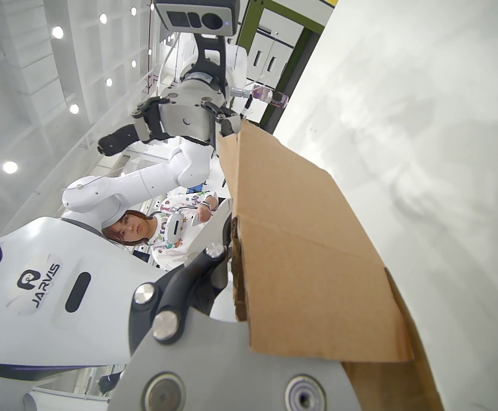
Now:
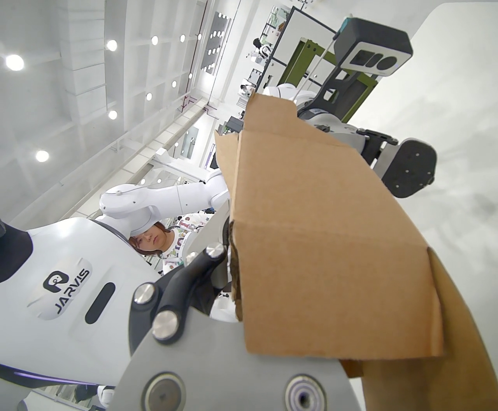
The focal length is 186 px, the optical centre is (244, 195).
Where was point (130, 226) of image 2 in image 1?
[99, 218]
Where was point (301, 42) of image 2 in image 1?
out of view
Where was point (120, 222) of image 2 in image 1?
[87, 215]
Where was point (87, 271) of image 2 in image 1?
[57, 265]
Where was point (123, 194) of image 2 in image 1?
[84, 187]
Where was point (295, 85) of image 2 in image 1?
[250, 45]
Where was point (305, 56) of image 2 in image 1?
[254, 11]
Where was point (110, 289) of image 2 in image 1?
[85, 278]
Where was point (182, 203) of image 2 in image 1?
[148, 186]
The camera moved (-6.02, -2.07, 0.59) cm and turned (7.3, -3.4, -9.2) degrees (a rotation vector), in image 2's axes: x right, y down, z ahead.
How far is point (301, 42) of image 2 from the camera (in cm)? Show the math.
Same point in image 1: out of view, so can't triangulate
Depth by eye ≈ 79.4 cm
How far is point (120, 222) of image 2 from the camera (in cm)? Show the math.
Same point in image 1: (87, 215)
Lens distortion: too large to triangulate
Depth by eye ≈ 46.0 cm
